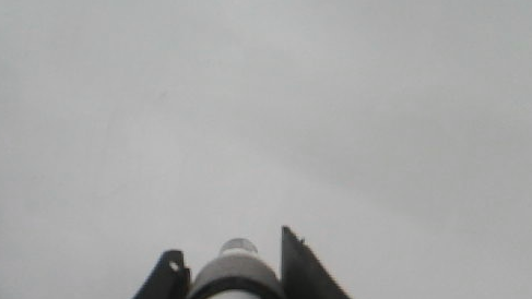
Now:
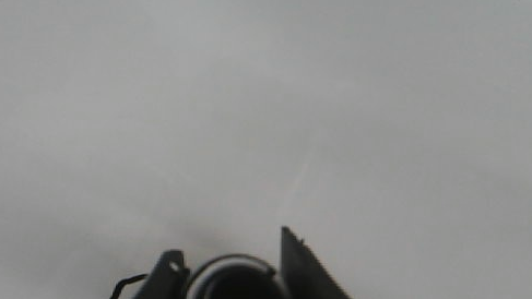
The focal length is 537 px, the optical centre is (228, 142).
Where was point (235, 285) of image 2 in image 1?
on the gripper
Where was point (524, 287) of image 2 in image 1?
out of view
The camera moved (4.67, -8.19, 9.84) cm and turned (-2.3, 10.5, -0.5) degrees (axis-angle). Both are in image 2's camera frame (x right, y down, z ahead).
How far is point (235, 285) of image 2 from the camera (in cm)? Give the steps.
In image 1: it moves with the camera, so can't triangulate
Depth by eye ≈ 9.5 cm
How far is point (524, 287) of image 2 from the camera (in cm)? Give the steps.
In image 1: out of view, so can't triangulate
Depth by eye ≈ 18.9 cm
